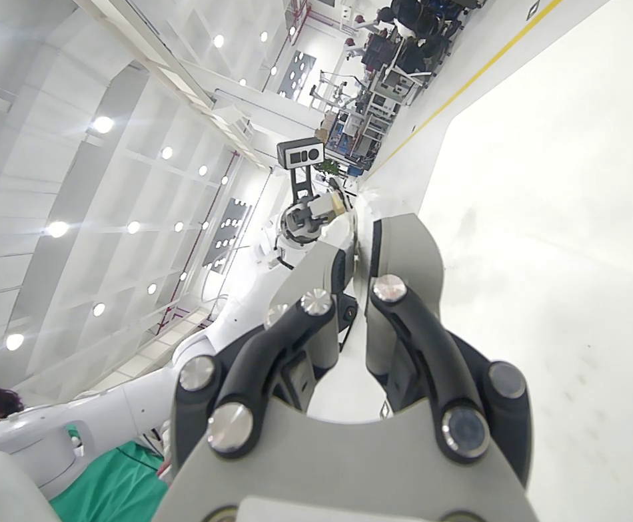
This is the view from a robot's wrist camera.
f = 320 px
Say the depth of the spot at [59, 156]. Report lengths in cm. Format: JSON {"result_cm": 331}
If you stretched a string from the spot at [59, 156] straight to the spot at [198, 124], how long would it be? Report lengths in cm. Format: JSON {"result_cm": 268}
If I drew a straight line from the spot at [38, 194] to the spot at [108, 82], how long would it be? Report lengths in cm. Format: JSON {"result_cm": 141}
